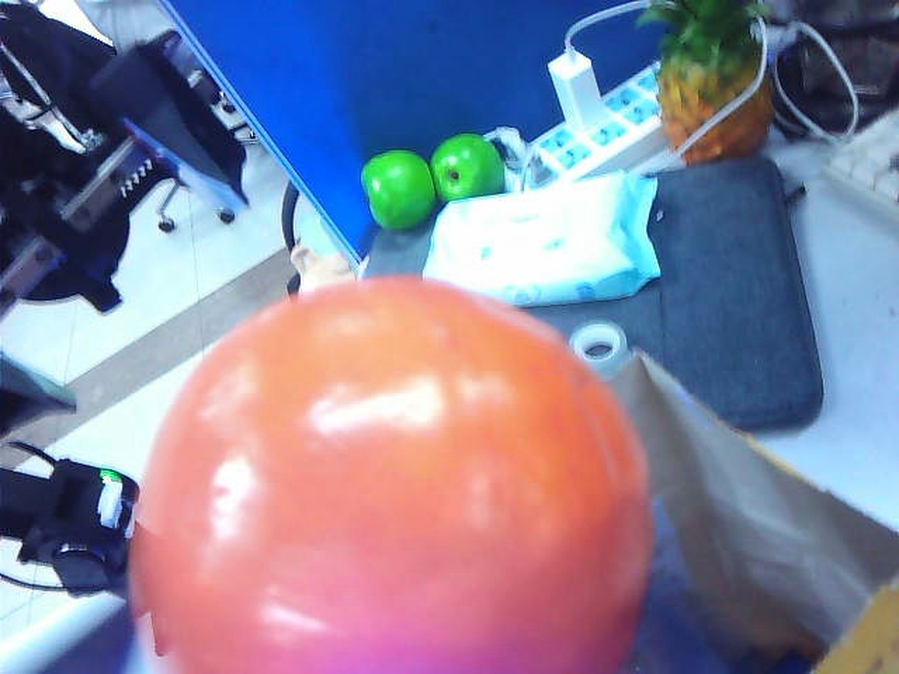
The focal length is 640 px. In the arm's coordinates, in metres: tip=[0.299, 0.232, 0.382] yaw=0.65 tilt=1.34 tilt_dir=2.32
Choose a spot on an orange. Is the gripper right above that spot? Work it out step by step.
Orange: pixel (395, 479)
Where the gripper would land: (397, 583)
Gap right in the image ~ 0.016 m
Gap up in the image ~ -0.004 m
Image right, in the arm's axes = (cos(yaw), sin(yaw)) = (cos(0.65), sin(0.65)) = (0.796, 0.605)
Image up, in the arm's axes = (-sin(yaw), cos(yaw)) = (-0.605, 0.796)
Move = gap right * image right + gap up * image up = 0.016 * (0.796, 0.605) + (-0.004) * (-0.605, 0.796) = (0.015, 0.006) m
New position = tip + move = (0.299, 0.232) + (0.015, 0.006) = (0.314, 0.238) m
Length of the move = sqrt(0.015**2 + 0.006**2) = 0.016 m
Lined up (within 0.02 m)? 0.016 < 0.02, so yes
